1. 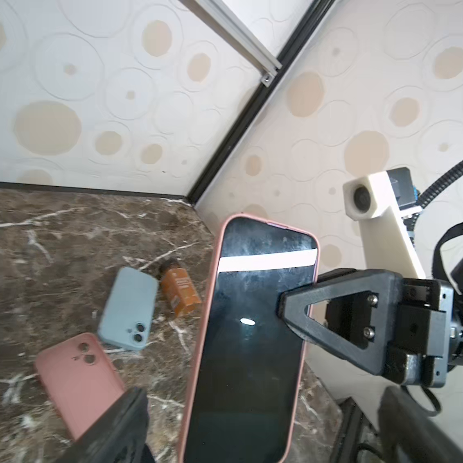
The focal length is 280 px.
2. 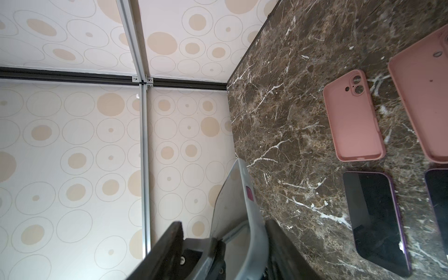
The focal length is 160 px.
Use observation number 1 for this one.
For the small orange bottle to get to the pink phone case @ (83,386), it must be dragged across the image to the left.
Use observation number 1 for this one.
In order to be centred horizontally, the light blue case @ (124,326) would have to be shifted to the right.
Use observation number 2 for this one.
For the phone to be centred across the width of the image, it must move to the left.
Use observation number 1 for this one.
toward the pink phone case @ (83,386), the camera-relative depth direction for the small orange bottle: closer
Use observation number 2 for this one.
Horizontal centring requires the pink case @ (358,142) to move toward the left.
